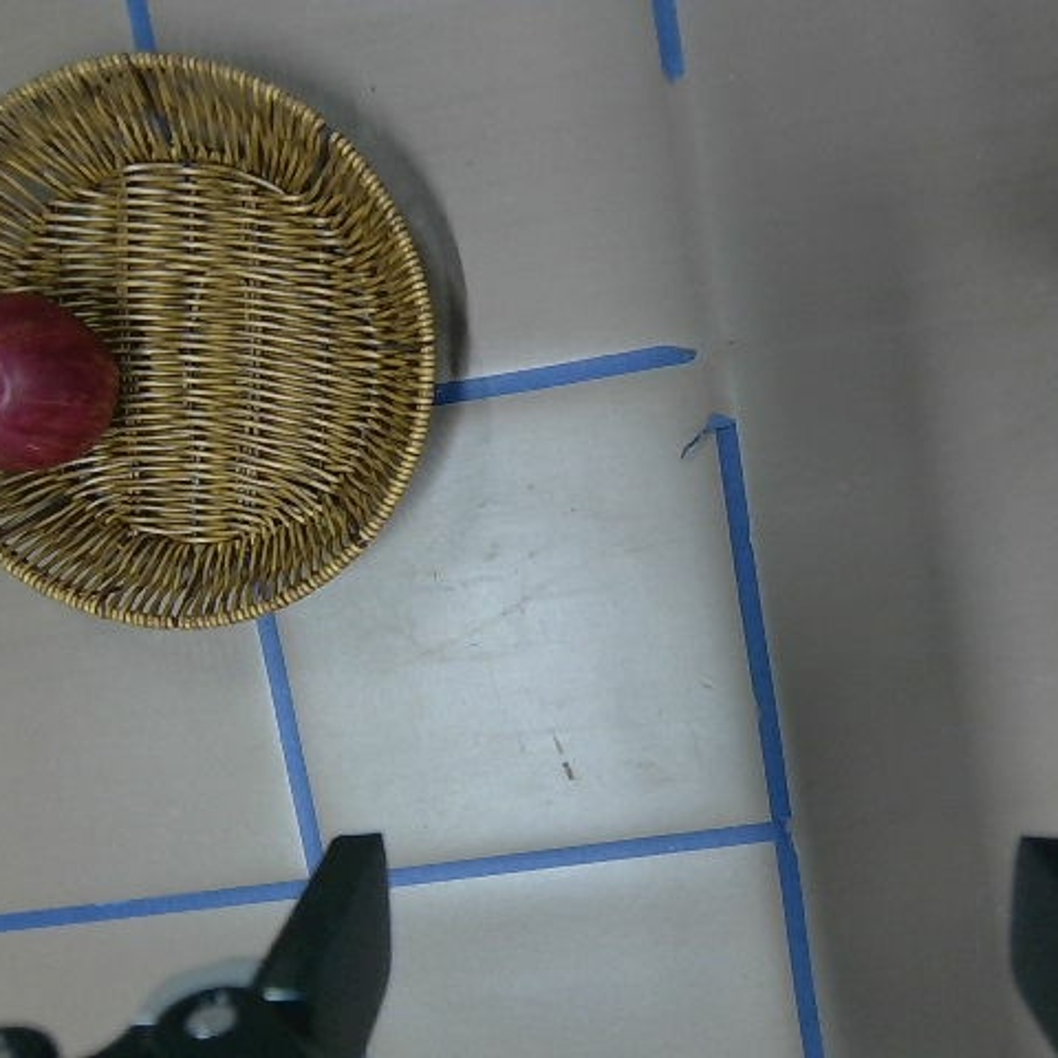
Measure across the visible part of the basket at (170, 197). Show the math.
True size ≈ 25.0 cm
Edges: (101, 57), (229, 622)
Size in pixels = √((229 - 101)² + (622 - 57)²) = 579 px
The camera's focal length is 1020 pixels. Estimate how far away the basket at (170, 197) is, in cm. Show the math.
Distance from the camera = focal length × true size / size in pixels = 1020 × 25.0 / 579 = 44.0 cm
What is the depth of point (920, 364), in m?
0.468
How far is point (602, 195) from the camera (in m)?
0.469
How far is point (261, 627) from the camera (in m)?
0.509
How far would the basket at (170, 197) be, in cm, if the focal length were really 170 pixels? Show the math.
Distance from the camera = focal length × true size / size in pixels = 170 × 25.0 / 579 = 7.3 cm
